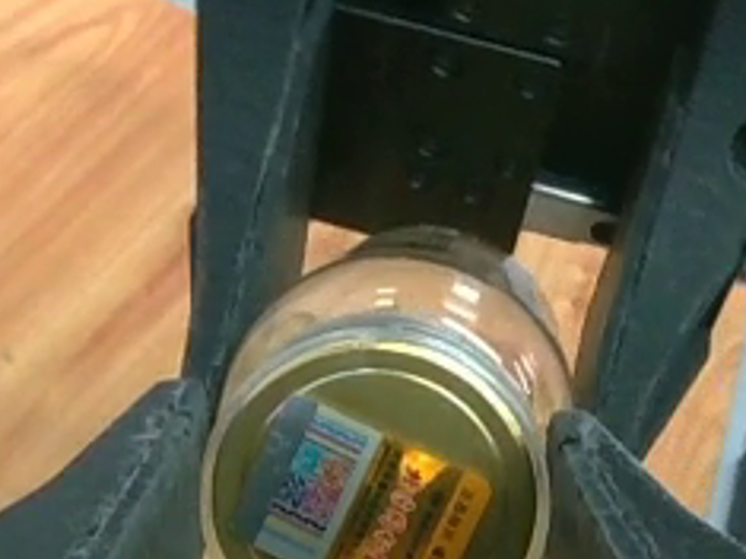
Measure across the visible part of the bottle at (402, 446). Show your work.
True size ≈ 3.7 cm
Edges: (217, 416), (543, 469)
Size in pixels = √((543 - 217)² + (469 - 416)²) = 330 px
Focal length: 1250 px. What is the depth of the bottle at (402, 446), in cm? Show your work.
Distance from the camera = focal length · true size / size in pixels = 1250 · 3.7 / 330 = 14.0 cm
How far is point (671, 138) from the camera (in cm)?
17.4
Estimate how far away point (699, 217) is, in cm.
17.5
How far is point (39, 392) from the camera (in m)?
0.471
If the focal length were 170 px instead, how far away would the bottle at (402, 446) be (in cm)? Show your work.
Distance from the camera = focal length · true size / size in pixels = 170 · 3.7 / 330 = 1.9 cm
